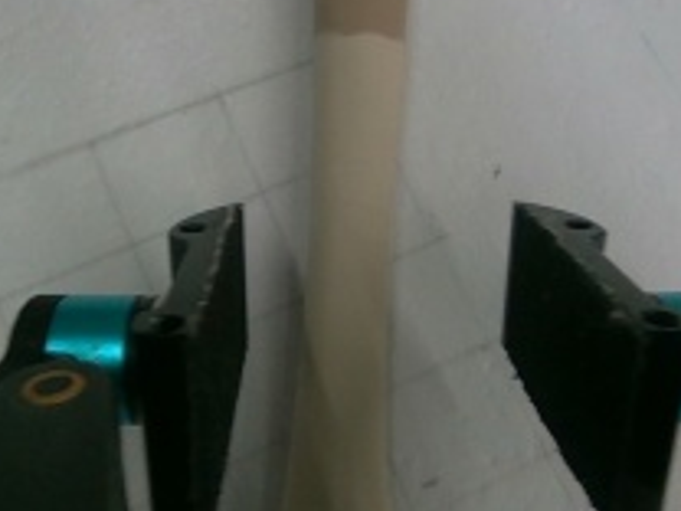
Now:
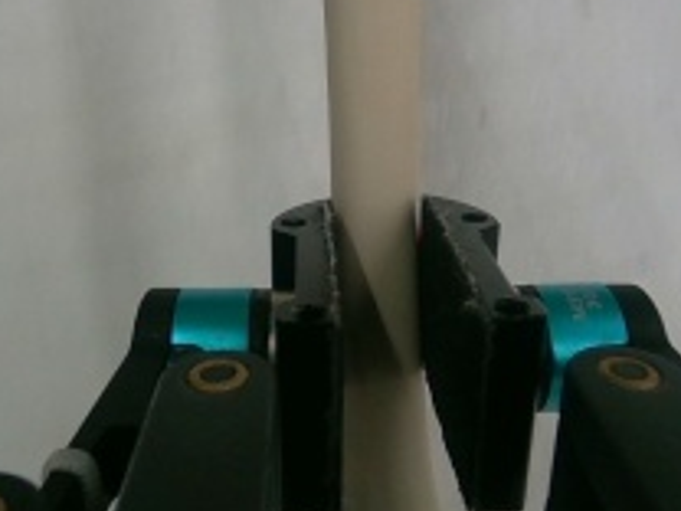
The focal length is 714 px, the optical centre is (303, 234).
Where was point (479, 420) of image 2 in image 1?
on the gripper
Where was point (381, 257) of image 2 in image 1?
moved
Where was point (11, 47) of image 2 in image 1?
out of view
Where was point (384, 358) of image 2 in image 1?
moved
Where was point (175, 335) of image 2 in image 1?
on the gripper
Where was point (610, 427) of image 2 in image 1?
on the gripper
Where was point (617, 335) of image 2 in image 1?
on the gripper
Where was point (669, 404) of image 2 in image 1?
on the gripper
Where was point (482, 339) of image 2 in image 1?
on the gripper
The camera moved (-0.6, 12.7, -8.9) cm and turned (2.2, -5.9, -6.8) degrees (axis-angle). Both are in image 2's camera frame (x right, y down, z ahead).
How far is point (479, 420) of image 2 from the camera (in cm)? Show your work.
Match in image 1: it moves with the camera, so can't triangulate
Estimated depth: about 7.5 cm
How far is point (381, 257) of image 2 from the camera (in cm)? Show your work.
Match in image 1: it moved, so can't triangulate
Estimated depth: about 9.7 cm
